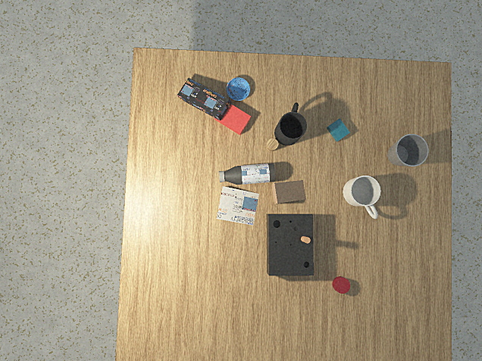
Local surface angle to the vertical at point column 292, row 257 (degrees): 90
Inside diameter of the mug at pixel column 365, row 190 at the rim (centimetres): 7.3
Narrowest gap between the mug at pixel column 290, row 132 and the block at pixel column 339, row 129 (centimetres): 7.4
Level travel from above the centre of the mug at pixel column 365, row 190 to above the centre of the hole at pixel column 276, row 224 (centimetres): 24.4
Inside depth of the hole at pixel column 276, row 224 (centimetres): 3.2
